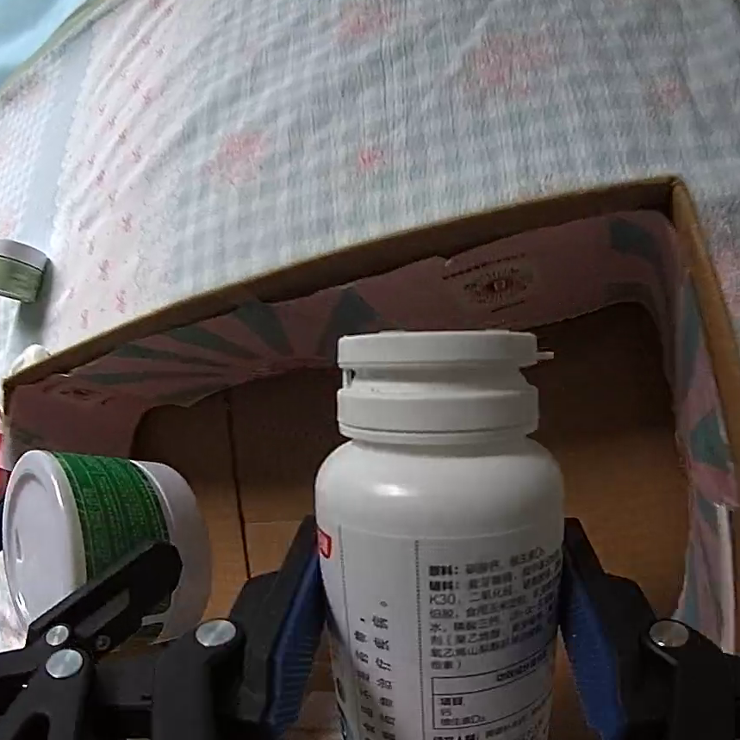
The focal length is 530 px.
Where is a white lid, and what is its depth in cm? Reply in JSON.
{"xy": [410, 382], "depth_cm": 9.0}
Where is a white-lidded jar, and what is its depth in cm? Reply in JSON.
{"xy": [75, 515], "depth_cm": 12.1}
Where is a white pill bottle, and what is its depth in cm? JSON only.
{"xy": [438, 507], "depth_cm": 8.2}
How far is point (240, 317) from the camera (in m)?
0.172
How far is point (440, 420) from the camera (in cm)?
8.7
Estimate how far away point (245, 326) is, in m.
0.182
